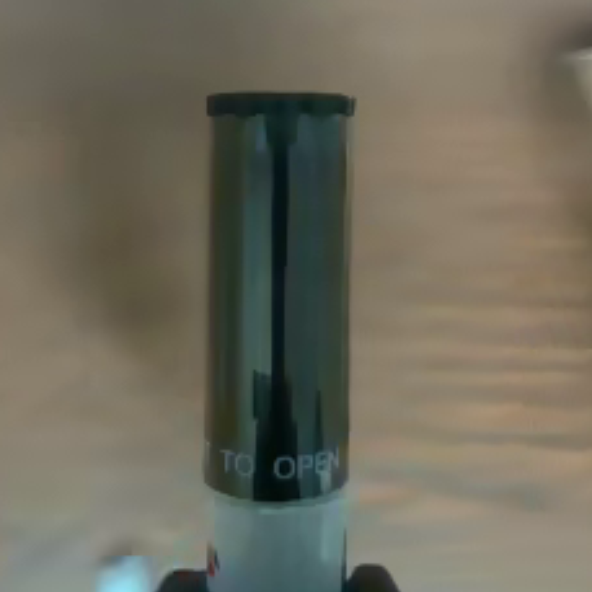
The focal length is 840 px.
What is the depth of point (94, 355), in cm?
27.5
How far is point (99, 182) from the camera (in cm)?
28.2
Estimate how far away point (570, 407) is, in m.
0.286
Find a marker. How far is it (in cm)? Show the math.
Position in the image: (275, 412)
Edges: (208, 437), (345, 438)
Apparent size = √((345 − 208)² + (438 − 437)²) = 137 px
Real size ≈ 1.3 cm
Distance = focal length × real size ÷ apparent size = 840 × 1.3 ÷ 137 = 8.0 cm
